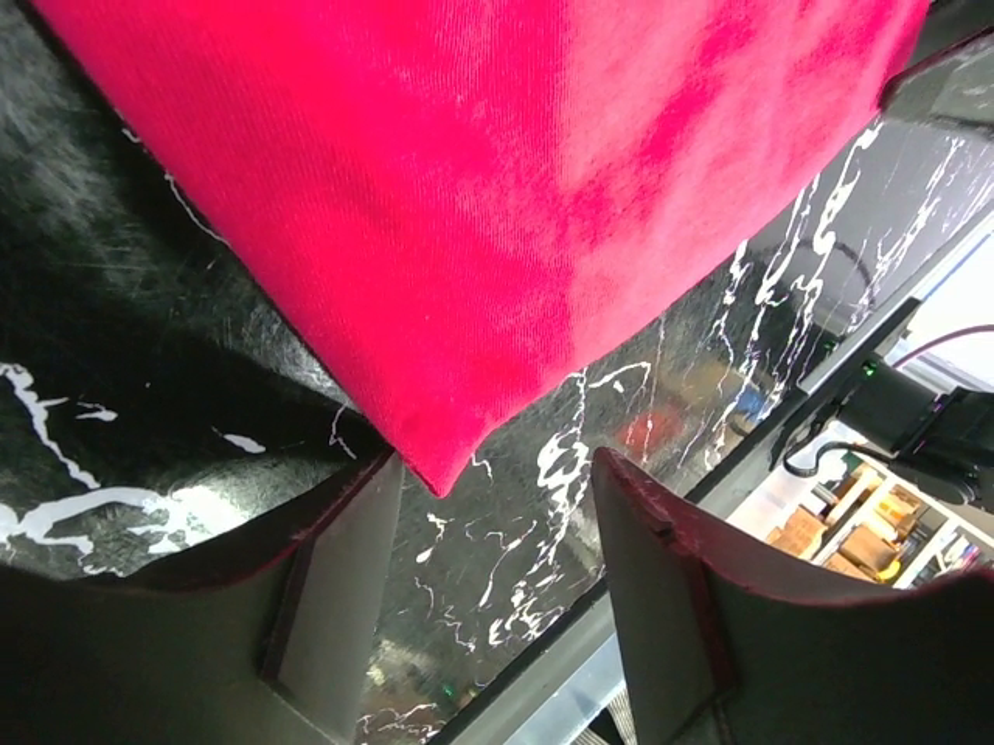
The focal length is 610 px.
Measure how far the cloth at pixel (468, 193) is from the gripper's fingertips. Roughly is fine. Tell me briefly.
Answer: Around 7 cm to the cloth at pixel (468, 193).
